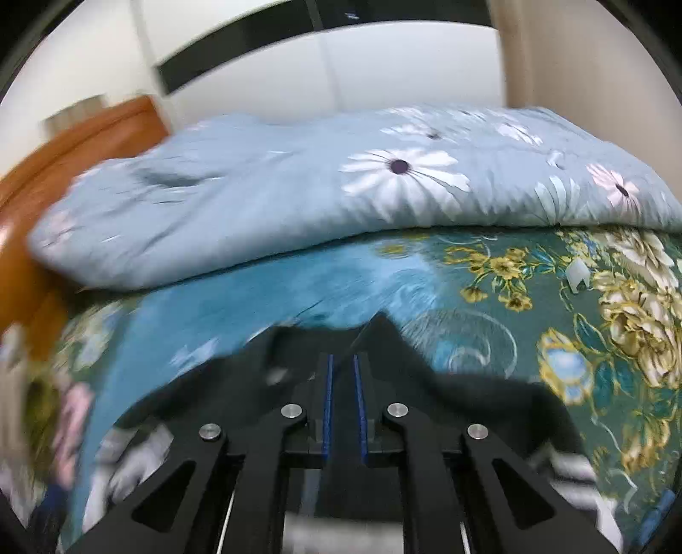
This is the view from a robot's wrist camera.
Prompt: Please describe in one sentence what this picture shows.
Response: A gripper is positioned above a dark garment lying on a bed with floral bedding, with a wooden headboard and white panelled furniture in the background.

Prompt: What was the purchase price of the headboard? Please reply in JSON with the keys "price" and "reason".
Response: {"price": null, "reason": "The price cannot be determined from the photo."}

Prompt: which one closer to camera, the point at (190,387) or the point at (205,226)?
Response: point at (190,387)

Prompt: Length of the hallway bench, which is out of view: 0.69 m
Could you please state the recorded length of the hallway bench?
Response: 0.69 m

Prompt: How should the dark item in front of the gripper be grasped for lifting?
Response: Pinch a raised fold of fabric.

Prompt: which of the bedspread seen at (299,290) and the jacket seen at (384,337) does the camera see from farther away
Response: bedspread

